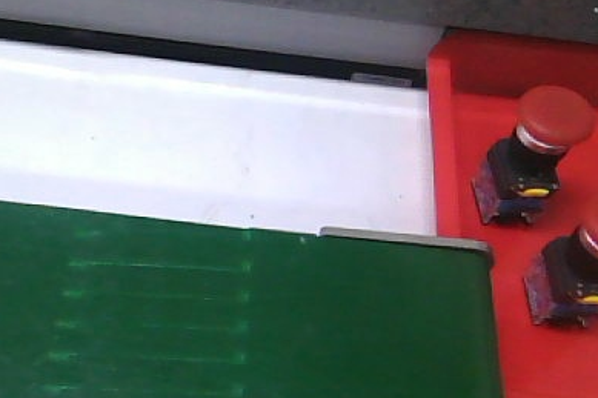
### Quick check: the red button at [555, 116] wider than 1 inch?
Yep

